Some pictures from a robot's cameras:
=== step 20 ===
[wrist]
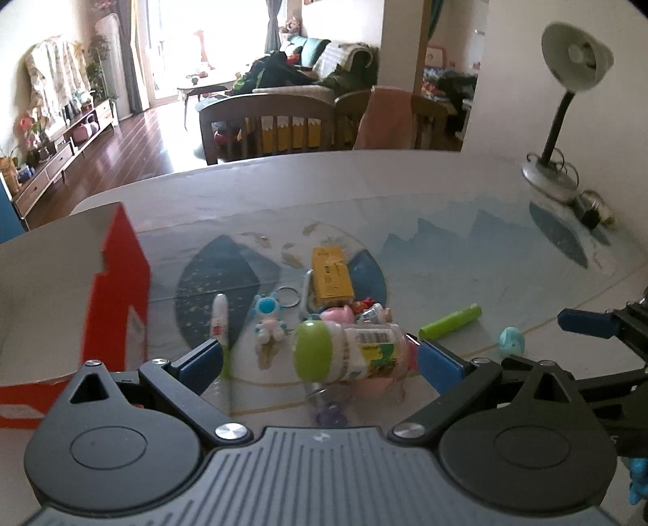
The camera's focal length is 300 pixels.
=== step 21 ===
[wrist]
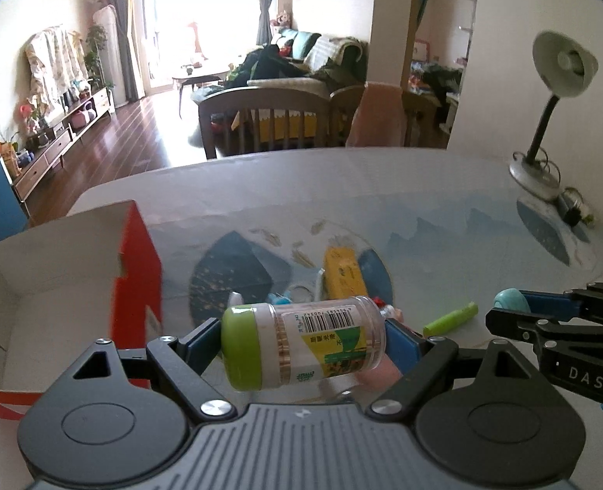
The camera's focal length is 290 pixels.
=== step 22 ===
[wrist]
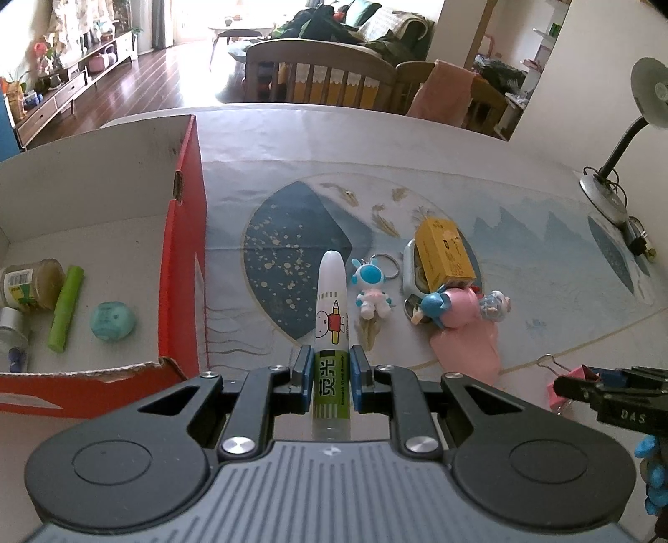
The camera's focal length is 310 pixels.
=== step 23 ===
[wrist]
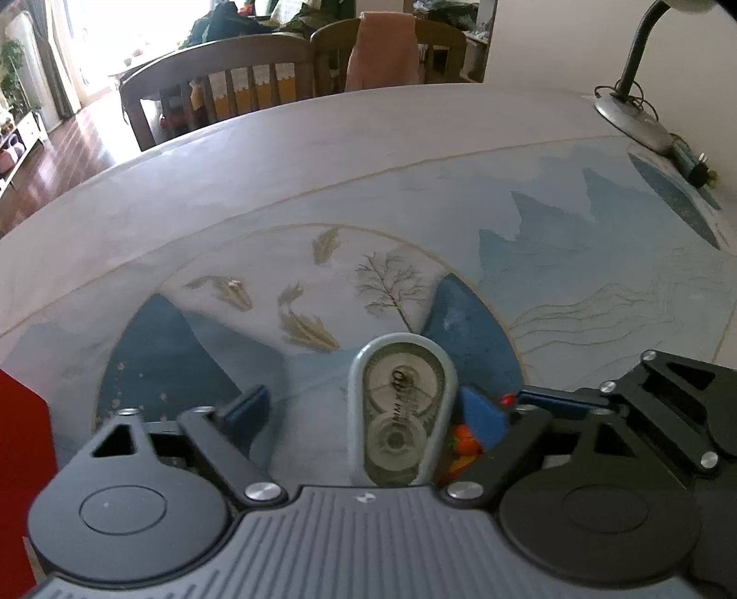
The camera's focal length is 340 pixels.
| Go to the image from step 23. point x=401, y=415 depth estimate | 15 centimeters |
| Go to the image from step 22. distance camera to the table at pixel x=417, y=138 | 48 centimeters |
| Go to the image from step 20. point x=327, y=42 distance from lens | 225 centimeters |
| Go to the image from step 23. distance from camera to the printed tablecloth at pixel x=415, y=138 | 31 centimeters |
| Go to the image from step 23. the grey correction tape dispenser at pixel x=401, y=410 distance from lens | 15 centimeters |
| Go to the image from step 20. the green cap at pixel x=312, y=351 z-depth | 20 centimeters |
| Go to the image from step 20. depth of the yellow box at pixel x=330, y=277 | 29 centimeters |
